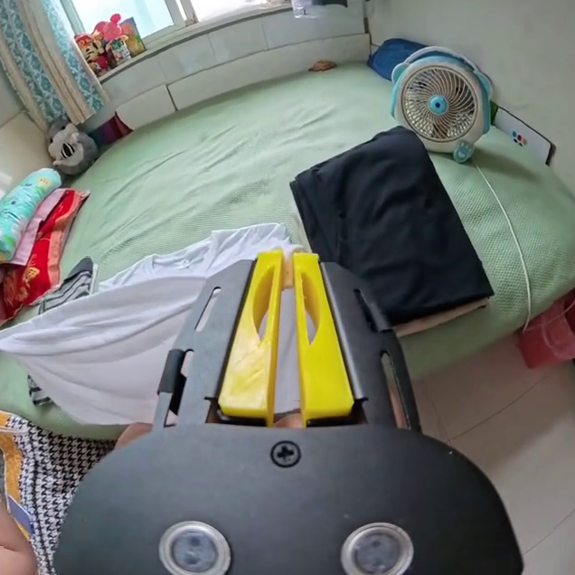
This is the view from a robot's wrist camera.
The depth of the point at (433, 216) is 0.36 m.
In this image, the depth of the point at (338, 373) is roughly 0.07 m.
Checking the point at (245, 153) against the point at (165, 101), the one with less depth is the point at (245, 153).
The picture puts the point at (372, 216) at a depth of 0.38 m.
